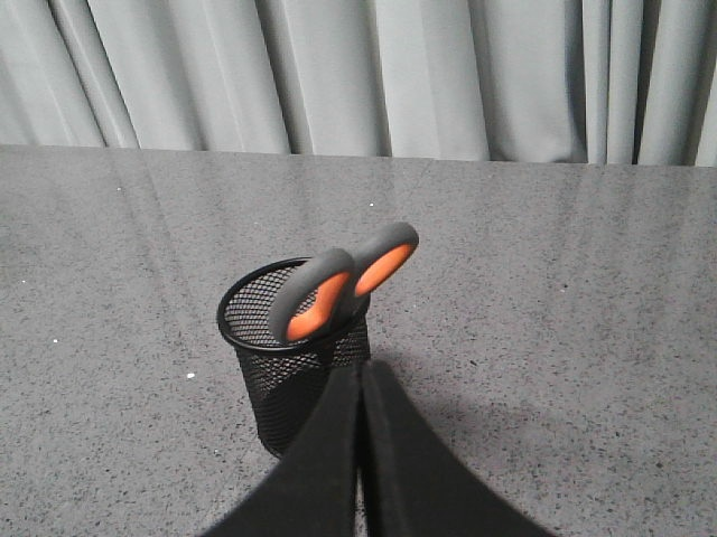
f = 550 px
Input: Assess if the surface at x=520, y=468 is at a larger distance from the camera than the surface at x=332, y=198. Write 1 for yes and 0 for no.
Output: 0
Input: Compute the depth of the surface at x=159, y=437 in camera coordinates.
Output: Approximately 0.368 m.
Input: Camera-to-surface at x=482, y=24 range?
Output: Approximately 0.648 m.
